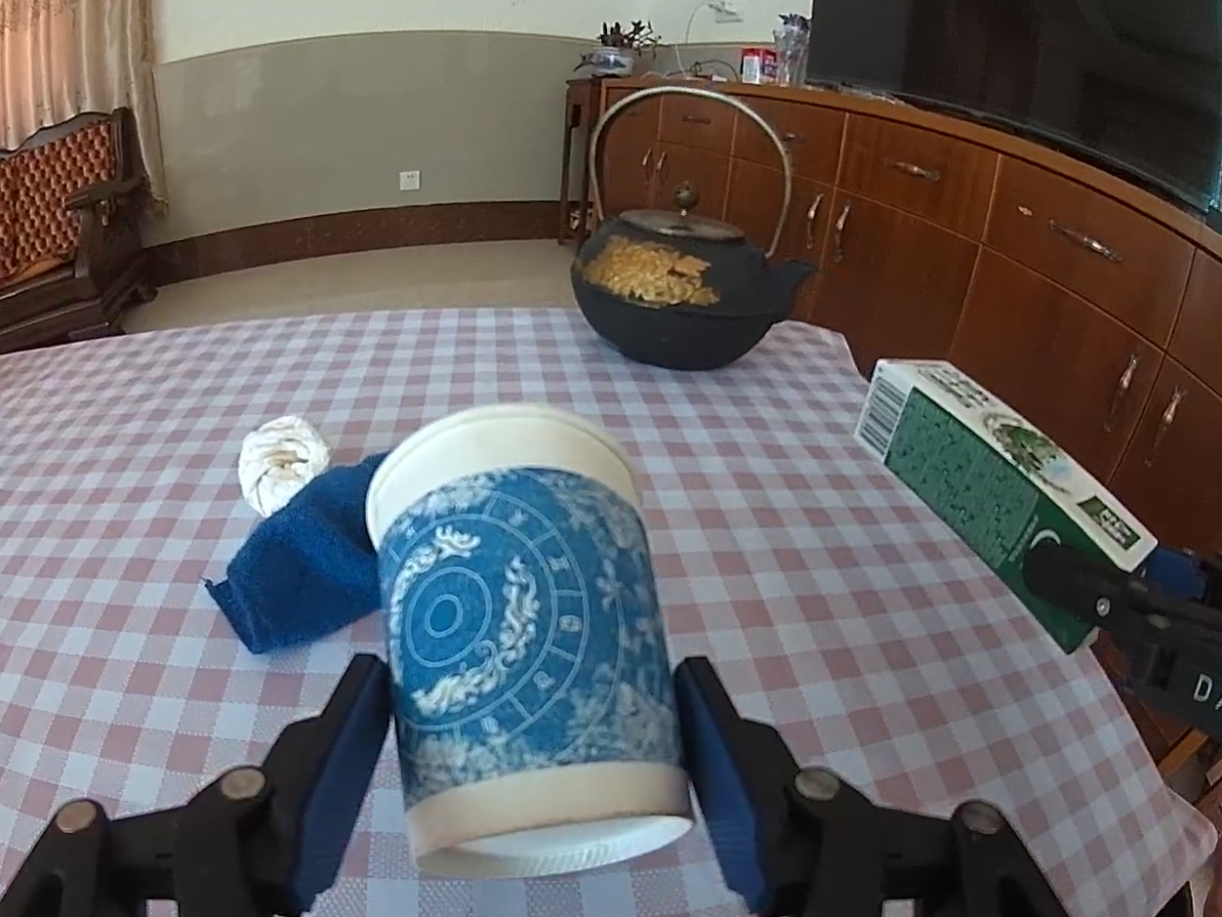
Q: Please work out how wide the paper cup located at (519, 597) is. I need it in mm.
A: 51 millimetres
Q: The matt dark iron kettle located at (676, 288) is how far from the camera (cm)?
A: 33.1 centimetres
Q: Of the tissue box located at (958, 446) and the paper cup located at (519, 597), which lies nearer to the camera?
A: the paper cup
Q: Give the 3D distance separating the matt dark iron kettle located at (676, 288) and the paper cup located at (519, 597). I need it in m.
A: 0.290 metres
